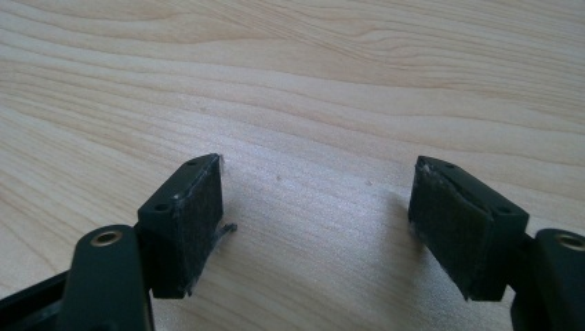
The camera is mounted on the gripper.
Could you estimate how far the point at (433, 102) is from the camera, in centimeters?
12.8 centimeters or so.
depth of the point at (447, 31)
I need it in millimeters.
Approximately 151 millimeters.
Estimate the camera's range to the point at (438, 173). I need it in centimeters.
Roughly 7.9 centimeters.
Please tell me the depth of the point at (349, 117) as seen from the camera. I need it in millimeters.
I'd estimate 124 millimeters.
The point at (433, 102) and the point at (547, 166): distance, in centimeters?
Roughly 4.8 centimeters in a straight line.
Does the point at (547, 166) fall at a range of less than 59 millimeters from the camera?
nope
